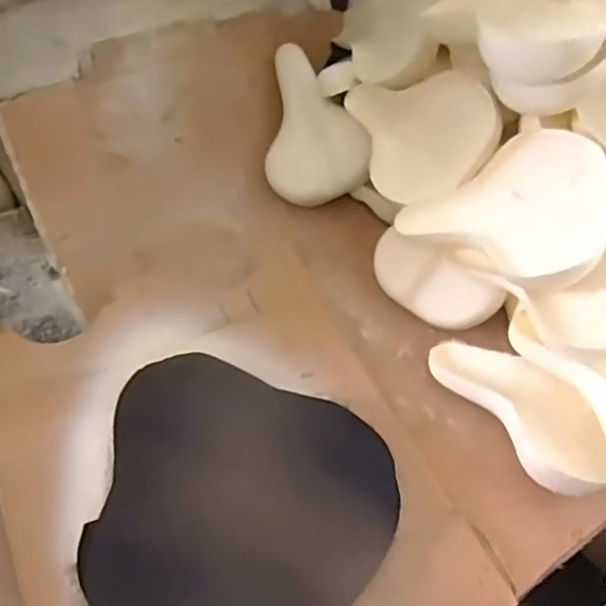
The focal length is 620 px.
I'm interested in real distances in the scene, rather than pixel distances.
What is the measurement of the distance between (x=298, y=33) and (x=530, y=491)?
2.695ft

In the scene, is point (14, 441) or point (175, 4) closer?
point (14, 441)

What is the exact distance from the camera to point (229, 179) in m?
1.060

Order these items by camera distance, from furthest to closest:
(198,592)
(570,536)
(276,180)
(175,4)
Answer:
(276,180)
(175,4)
(570,536)
(198,592)

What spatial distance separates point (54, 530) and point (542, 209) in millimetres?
692

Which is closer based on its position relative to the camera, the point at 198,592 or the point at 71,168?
the point at 198,592

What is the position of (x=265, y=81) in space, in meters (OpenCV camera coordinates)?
(-0.066, -0.381, 1.074)

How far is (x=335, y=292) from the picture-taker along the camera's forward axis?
940mm

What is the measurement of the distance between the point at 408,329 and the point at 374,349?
0.227 feet

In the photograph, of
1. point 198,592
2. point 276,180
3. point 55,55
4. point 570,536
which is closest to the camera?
point 198,592

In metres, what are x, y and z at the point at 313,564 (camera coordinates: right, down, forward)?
(0.011, 0.292, 0.682)

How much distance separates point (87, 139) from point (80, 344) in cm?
29.3

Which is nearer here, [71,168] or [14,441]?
[14,441]

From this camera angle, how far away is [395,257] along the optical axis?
0.903m

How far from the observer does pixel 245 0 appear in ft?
3.292

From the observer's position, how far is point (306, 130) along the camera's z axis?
40.30 inches

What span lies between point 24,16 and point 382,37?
0.524m

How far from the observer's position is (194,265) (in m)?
0.957

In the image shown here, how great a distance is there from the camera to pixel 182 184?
3.346 ft

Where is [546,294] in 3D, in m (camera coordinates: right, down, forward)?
(0.284, -0.010, 0.726)

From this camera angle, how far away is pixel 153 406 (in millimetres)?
760

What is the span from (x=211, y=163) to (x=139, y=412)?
1.556ft

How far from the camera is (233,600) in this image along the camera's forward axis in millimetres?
665
